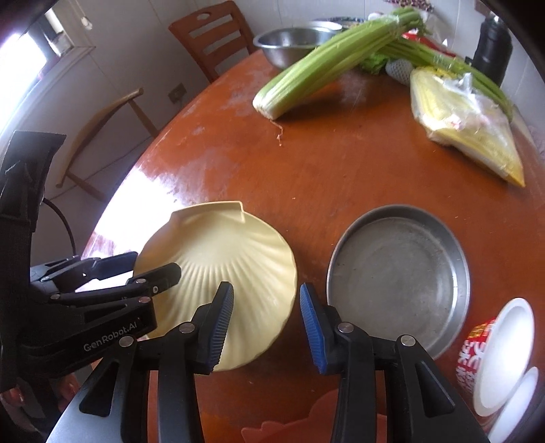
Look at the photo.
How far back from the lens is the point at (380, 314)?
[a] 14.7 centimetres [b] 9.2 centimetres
a
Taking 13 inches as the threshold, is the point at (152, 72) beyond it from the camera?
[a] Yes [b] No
a
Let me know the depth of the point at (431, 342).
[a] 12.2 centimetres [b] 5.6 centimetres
a
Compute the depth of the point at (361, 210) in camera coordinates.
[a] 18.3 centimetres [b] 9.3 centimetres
a
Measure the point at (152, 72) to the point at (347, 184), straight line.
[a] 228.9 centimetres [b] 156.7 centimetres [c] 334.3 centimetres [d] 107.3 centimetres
d
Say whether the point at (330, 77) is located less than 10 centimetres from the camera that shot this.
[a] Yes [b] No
b
